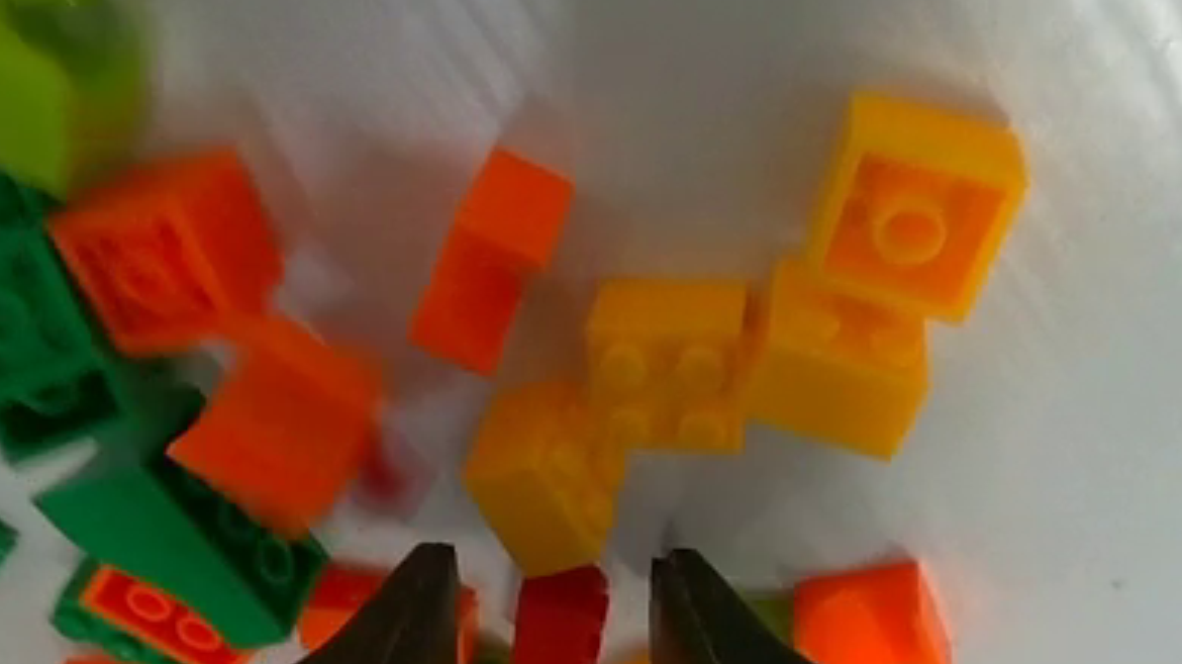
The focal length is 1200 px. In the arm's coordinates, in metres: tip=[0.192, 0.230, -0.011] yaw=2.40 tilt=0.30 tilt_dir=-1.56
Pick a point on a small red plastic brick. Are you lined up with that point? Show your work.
Small red plastic brick: at (559, 626)
Going straight down, the gripper lands at: (558, 546)
Gap right in the picture ≈ 0.001 m
Gap up in the picture ≈ -0.011 m
Picture right, in the arm's axes = (cos(yaw), sin(yaw)) = (cos(2.40), sin(2.40)) = (-0.737, 0.675)
Picture up, in the arm's axes = (-sin(yaw), cos(yaw)) = (-0.675, -0.737)
Move = gap right × picture right + gap up × picture up = 0.001 × (-0.737, 0.675) + (-0.011) × (-0.675, -0.737) = (0.007, 0.009) m
Goal = tip + move = (0.192, 0.230) + (0.007, 0.009) = (0.199, 0.239) m
Length of the move = √(0.007² + 0.009²) = 0.011 m
Lined up (within 0.02 m)? 0.011 < 0.02, so yes
